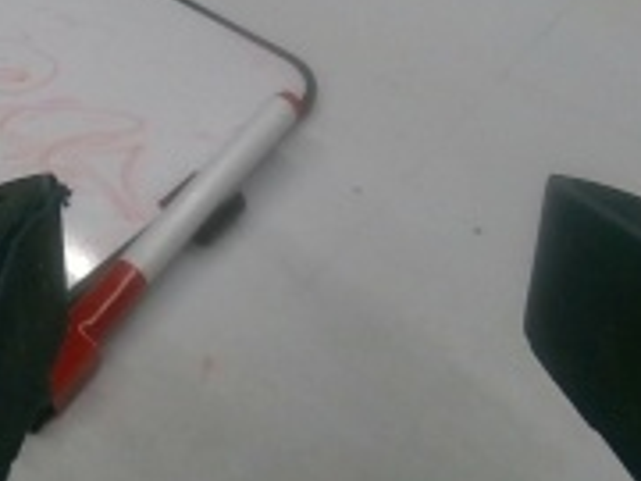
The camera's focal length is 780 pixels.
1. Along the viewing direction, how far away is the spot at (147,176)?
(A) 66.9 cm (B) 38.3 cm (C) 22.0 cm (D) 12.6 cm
C
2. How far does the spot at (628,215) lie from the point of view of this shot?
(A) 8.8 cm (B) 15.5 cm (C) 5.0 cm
A
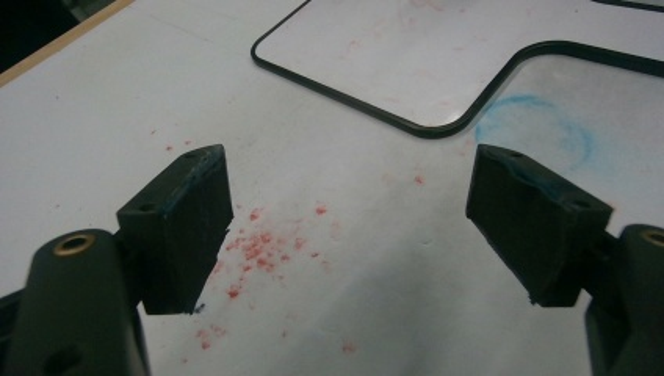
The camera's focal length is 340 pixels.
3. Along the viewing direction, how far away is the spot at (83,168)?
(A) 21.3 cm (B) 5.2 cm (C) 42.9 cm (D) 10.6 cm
A
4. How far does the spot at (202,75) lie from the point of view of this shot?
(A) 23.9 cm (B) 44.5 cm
A
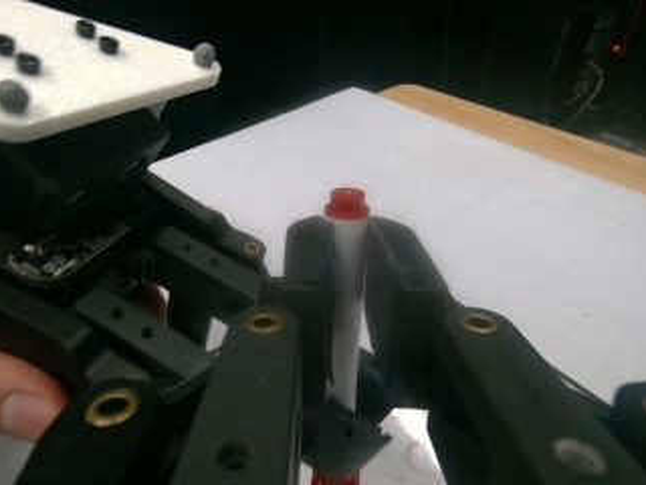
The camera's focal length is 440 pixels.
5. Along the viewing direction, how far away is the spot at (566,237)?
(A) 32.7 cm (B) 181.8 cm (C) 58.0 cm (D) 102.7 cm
A
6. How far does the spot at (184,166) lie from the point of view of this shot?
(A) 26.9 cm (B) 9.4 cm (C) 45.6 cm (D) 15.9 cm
C
